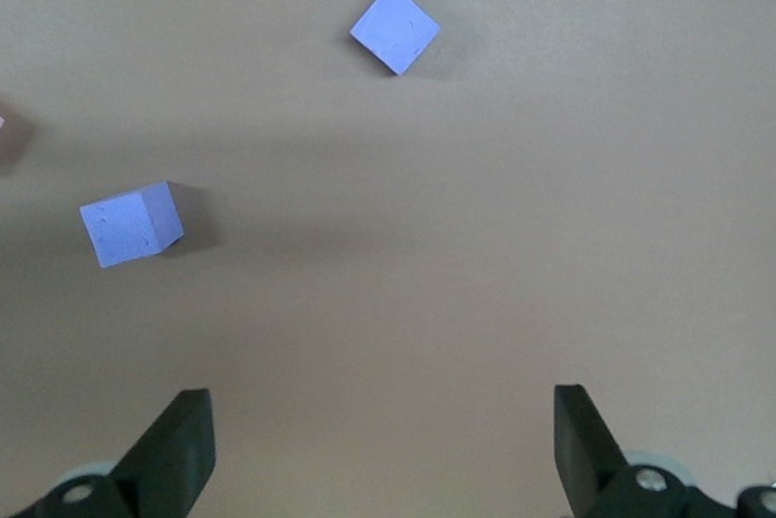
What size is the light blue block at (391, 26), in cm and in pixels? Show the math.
Physical size ≈ 6.2 cm
Endpoints: (369, 6), (421, 52)
Apparent size = √((421 - 369)² + (52 - 6)²) = 69 px
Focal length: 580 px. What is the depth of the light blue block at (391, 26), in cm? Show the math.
Depth = focal length · physical size / apparent size = 580 · 6.2 / 69 = 52.1 cm
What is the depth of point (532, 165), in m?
0.612
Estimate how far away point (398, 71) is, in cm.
53.5
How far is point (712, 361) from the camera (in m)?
0.666
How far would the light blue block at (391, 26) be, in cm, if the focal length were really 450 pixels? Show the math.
Depth = focal length · physical size / apparent size = 450 · 6.2 / 69 = 40.4 cm
